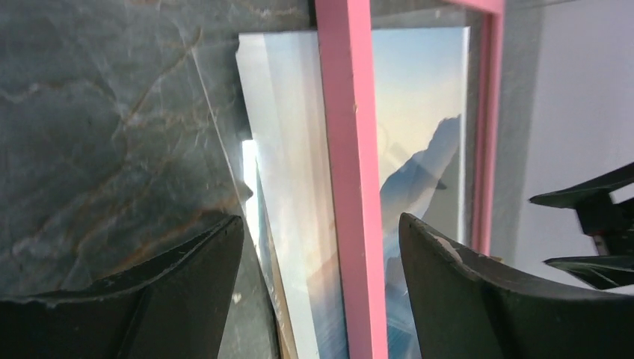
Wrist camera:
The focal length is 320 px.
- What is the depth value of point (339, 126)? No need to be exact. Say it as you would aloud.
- eighteen centimetres
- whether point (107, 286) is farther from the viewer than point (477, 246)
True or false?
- false
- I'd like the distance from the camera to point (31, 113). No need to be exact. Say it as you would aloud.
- nine centimetres
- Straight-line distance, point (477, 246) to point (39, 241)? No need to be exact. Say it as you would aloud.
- fifty-one centimetres
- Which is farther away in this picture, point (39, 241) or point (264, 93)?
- point (264, 93)
